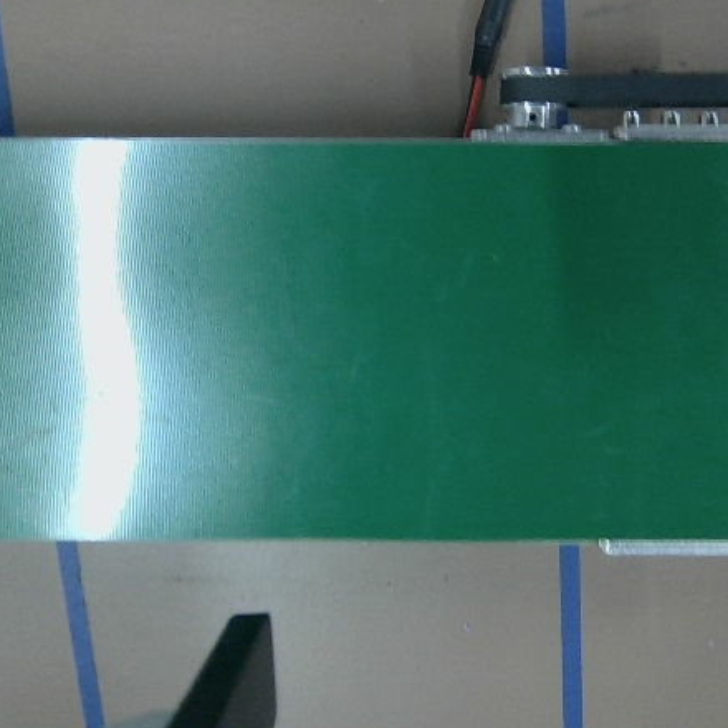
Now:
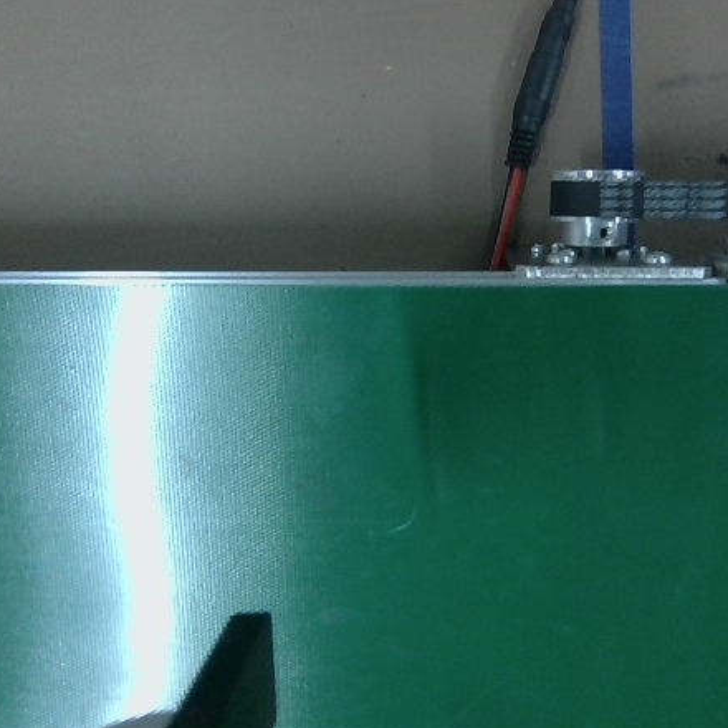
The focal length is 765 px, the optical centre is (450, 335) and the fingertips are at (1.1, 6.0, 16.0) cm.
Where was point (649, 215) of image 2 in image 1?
[570, 101]
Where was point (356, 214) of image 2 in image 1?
[357, 110]
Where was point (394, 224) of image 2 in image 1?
[386, 118]
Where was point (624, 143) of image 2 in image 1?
[559, 58]
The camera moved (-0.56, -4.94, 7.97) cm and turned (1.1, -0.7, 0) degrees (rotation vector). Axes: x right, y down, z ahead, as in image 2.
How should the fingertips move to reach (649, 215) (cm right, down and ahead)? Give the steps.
Same point in image 1: (570, 101)
Lens distortion: small
Corrected for the turn = (570, 101) rotated by (-1.1, 0.7, 0) degrees = (579, 117)
Parallax in y = 117 - 215 = -98 px
Pixels from centre = 117 - 335 = -218 px
Depth = (focal length * move down - pixels from centre * move ahead) / parallax = (765 * (-4.94) - (-218) * 7.97) / (-98) = (-3779.1 - (-1737.46)) / (-98) = -2041.64 / (-98) = 20.8 cm
Right of the camera = (x - centre x) * depth / focal length = (649 - 450) * 20.8 / 765 = 5.4 cm
Down from the camera = (y - centre y) * depth / focal length = (215 - 335) * 20.8 / 765 = -3.3 cm
Offset = (right, down, depth) - fingertips = (5.4, -3.3, 20.8) - (1.1, 6.0, 16.0) = (4.3, -9.3, 4.8) cm
Between the fingers? no
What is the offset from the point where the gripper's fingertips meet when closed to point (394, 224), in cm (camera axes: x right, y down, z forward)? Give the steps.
Same point in image 1: (386, 118)
Lens distortion: small
Corrected for the turn = (386, 118) rotated by (-1.1, 0.7, 0) degrees = (396, 134)
Parallax in y = 134 - 224 = -90 px
Pixels from centre = 134 - 335 = -201 px
Depth = (focal length * move down - pixels from centre * move ahead) / parallax = (765 * (-4.94) - (-201) * 7.97) / (-90) = (-3779.1 - (-1601.97)) / (-90) = -2177.13 / (-90) = 24.2 cm
Right of the camera = (x - centre x) * depth / focal length = (394 - 450) * 24.2 / 765 = -1.8 cm
Down from the camera = (y - centre y) * depth / focal length = (224 - 335) * 24.2 / 765 = -3.5 cm
Offset = (right, down, depth) - fingertips = (-1.8, -3.5, 24.2) - (1.1, 6.0, 16.0) = (-2.9, -9.5, 8.2) cm
Between the fingers? no
